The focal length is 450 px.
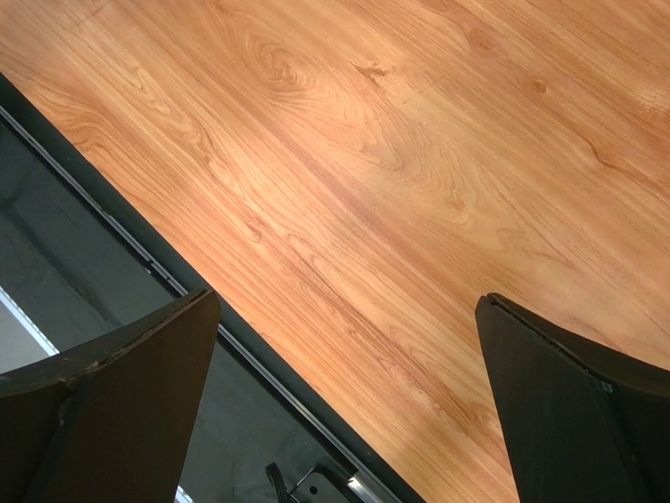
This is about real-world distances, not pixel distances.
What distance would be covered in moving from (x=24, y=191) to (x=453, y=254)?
388mm

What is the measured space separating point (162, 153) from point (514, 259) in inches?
11.23

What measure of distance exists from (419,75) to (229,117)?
148 mm

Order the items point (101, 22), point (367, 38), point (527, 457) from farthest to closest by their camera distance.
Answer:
point (101, 22) → point (367, 38) → point (527, 457)

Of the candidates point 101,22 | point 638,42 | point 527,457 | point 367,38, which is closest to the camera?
point 527,457

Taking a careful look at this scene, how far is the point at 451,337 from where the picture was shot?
12.01 inches

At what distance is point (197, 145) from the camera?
1.188ft

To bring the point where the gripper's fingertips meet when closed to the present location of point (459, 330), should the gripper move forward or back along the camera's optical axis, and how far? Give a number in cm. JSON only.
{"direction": "forward", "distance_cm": 15.4}

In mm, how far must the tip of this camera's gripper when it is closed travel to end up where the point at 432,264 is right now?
170

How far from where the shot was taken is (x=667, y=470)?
0.196 feet

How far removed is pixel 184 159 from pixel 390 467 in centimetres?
28.4

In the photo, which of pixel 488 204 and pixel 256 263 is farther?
pixel 256 263

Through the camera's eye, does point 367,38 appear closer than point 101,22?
Yes

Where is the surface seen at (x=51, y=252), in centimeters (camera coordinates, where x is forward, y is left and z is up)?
(40.8, 25.5, -0.1)

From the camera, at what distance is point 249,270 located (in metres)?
0.351

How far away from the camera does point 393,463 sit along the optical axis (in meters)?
0.321

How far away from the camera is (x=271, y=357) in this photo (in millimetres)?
349

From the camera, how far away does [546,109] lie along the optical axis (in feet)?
0.924

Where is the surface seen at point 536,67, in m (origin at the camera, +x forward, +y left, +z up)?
(0.282, -0.129, 0.118)

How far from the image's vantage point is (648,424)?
63mm

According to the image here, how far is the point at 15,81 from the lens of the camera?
0.419 metres

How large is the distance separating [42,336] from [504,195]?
41.2 centimetres

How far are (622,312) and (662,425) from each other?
0.252 meters

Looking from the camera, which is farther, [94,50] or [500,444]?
[94,50]

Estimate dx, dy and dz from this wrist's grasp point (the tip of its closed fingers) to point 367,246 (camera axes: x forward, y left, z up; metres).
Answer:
(0.172, -0.020, 0.020)

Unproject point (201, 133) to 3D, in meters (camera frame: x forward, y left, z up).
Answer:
(0.360, 0.106, 0.094)

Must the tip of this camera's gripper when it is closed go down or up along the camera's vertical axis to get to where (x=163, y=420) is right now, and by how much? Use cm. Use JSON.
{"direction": "down", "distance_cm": 2.4}
